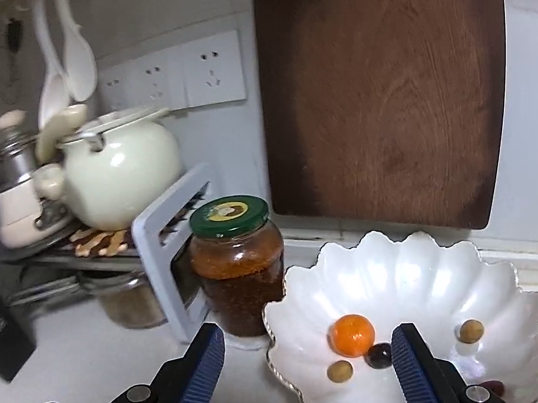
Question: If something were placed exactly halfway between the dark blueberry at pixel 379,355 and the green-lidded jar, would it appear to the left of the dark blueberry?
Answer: yes

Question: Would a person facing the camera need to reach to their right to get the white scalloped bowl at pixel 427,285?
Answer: no

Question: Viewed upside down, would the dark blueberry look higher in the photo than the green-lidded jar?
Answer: yes

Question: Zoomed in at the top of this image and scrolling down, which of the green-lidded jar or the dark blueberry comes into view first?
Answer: the green-lidded jar

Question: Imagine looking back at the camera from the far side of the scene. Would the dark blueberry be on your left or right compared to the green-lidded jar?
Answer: left

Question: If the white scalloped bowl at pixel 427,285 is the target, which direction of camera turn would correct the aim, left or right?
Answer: right

